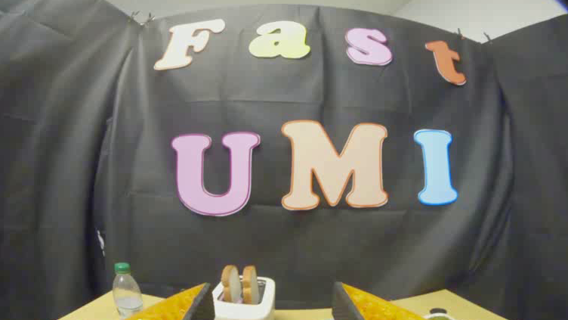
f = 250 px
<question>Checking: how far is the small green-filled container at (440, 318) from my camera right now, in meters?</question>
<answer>0.433 meters</answer>
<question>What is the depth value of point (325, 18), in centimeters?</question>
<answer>96.9 centimeters</answer>
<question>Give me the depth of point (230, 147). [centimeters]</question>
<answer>83.4 centimeters</answer>
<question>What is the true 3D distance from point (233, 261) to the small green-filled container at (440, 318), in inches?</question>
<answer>27.0 inches</answer>
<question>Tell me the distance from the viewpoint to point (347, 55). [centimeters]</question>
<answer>91.5 centimeters</answer>
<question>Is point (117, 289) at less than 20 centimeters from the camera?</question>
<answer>no</answer>
